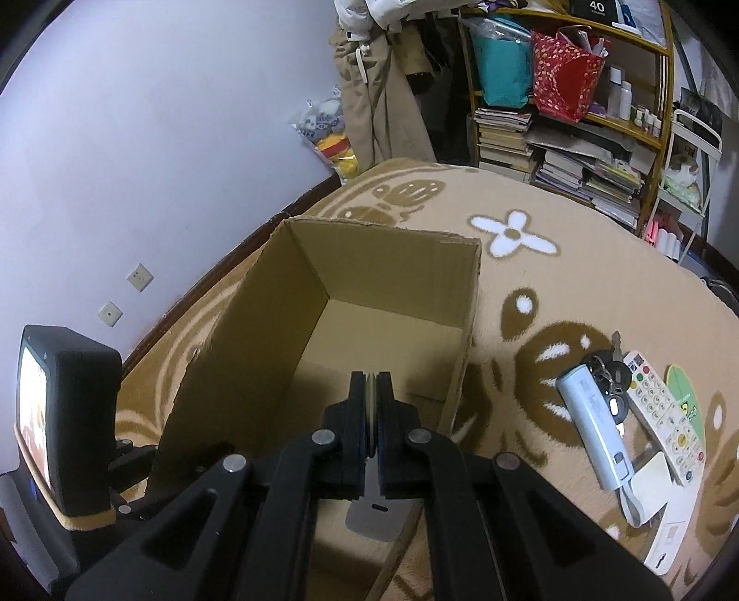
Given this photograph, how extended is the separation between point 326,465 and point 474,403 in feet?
0.567

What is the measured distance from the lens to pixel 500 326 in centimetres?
23.7

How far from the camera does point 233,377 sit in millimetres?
187

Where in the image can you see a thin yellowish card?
(370, 407)

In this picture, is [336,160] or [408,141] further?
[336,160]

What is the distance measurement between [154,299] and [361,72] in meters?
1.162

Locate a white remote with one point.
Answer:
(665, 416)

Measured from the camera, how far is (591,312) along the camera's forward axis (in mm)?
217

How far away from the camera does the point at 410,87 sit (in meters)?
0.808

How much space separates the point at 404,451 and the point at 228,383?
154 mm

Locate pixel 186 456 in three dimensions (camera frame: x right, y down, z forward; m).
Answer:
(-0.122, 0.101, 0.145)

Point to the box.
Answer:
(379, 287)

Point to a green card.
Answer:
(688, 393)

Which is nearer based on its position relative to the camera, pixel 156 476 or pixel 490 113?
pixel 156 476

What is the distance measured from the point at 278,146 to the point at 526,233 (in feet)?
3.450

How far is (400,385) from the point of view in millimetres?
230

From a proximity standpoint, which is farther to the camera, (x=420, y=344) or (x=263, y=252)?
(x=420, y=344)

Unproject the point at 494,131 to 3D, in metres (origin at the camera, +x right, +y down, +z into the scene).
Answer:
(0.442, -0.613, 0.783)

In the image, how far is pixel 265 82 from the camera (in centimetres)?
79.0

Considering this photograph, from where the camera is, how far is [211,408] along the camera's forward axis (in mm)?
168

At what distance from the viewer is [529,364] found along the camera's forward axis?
0.212 meters
